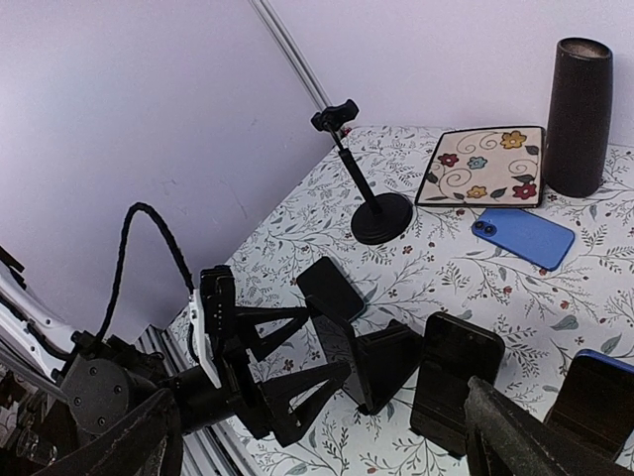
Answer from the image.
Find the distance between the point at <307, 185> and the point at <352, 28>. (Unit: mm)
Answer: Approximately 382 mm.
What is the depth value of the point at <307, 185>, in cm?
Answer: It's 80.4 cm away.
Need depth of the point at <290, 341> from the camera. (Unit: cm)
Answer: Roughly 50.0 cm from the viewpoint.
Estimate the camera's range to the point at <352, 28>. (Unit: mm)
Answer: Depth: 626 mm.
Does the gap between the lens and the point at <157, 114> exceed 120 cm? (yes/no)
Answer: no
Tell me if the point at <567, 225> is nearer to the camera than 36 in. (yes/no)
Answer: yes
